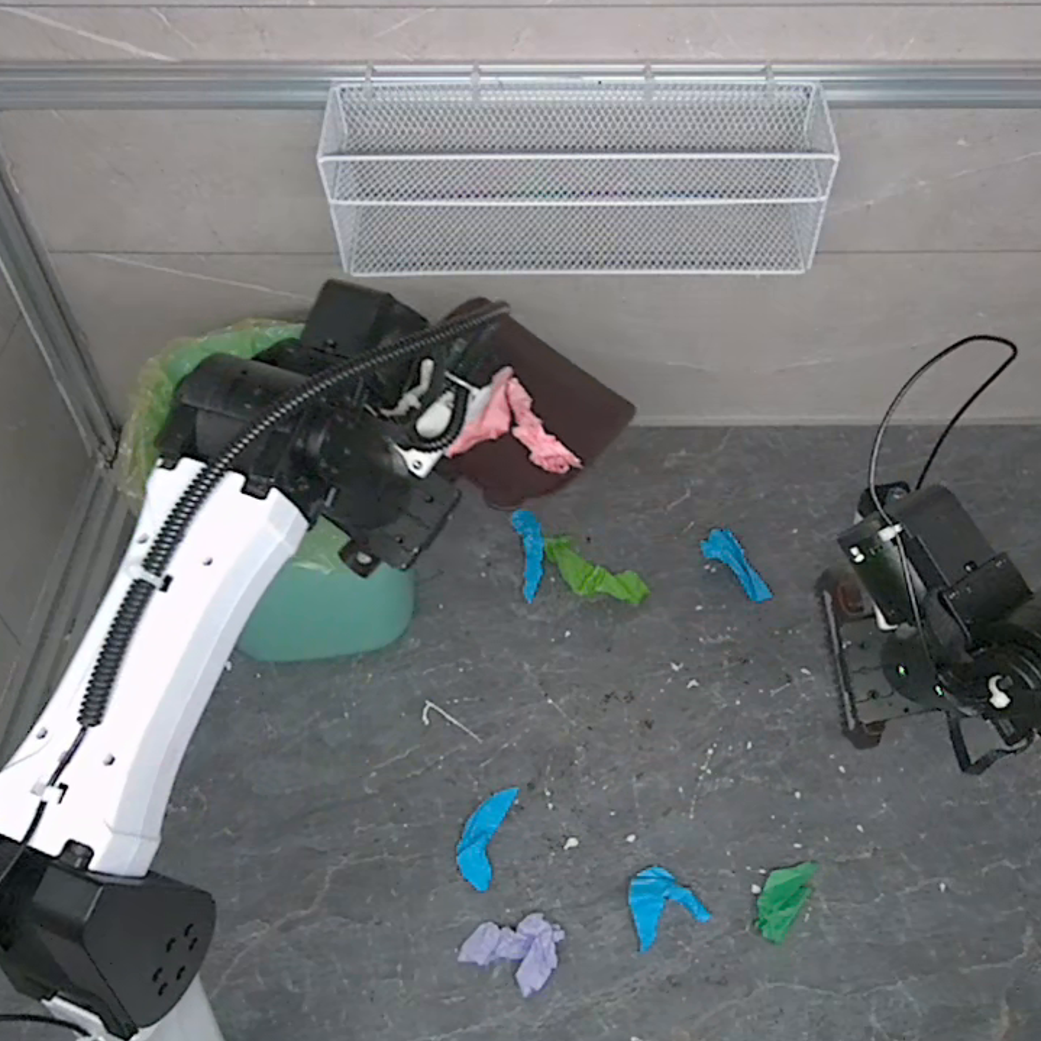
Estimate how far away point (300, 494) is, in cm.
50.1
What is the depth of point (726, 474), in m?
1.197
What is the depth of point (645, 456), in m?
1.219
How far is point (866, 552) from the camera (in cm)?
58.3
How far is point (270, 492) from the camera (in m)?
0.483
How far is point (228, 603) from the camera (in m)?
0.477
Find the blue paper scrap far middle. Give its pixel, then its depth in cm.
(723, 545), 110.7 cm
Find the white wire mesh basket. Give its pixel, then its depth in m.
(416, 180), 0.913 m
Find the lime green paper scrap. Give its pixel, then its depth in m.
(620, 584), 1.069 m
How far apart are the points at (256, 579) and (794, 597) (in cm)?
70.7
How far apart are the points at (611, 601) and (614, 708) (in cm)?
11.7
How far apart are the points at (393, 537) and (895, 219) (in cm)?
66.0
